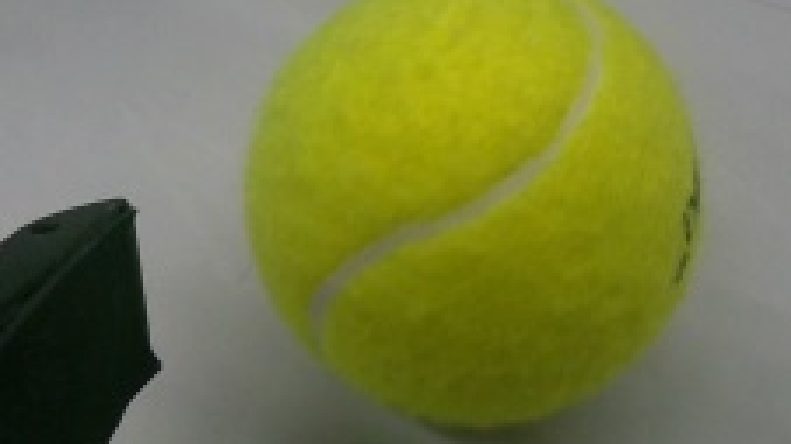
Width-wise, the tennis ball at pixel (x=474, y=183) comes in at 59 mm.
